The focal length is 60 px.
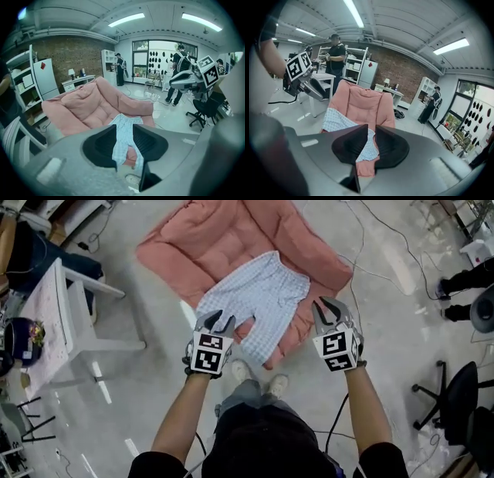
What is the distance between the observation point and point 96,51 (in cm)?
234.3

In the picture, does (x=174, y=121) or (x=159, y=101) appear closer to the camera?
(x=174, y=121)

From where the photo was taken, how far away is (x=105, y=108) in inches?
22.97

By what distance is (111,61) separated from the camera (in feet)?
9.990

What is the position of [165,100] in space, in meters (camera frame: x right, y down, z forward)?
(1.443, 0.165, 1.782)

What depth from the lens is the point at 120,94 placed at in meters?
0.688

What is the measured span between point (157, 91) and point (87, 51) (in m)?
3.688

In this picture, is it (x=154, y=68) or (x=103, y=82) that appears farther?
(x=154, y=68)

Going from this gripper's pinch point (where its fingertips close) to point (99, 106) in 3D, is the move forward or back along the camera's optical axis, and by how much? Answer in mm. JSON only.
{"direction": "forward", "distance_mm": 442}

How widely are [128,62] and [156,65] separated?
5.355ft

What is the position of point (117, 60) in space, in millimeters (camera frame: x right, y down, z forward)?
(-288, -1728, 2587)

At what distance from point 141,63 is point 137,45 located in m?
1.118

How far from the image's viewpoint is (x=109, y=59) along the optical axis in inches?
112.93

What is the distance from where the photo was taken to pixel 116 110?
671mm

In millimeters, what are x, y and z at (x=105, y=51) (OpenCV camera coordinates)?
(-937, -2296, 2500)

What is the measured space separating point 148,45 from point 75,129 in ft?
13.316

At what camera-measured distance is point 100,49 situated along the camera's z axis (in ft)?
8.145

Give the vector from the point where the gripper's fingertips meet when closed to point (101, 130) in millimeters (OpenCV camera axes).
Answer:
(-45, 2, -28)

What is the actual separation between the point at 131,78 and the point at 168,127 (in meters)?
3.282

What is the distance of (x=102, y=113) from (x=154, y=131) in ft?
1.783

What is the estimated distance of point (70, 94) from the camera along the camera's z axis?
31.6cm

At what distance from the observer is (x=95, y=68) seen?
2.644 m

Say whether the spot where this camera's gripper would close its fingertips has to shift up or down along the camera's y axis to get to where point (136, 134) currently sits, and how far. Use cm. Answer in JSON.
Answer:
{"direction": "down", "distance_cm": 1.9}

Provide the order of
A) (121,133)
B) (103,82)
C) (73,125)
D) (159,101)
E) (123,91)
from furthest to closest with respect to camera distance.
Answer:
(123,91)
(159,101)
(103,82)
(121,133)
(73,125)

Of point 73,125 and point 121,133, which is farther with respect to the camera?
point 121,133

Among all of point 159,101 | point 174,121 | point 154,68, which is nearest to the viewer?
point 174,121

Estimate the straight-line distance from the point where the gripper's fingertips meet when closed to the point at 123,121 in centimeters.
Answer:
54.2
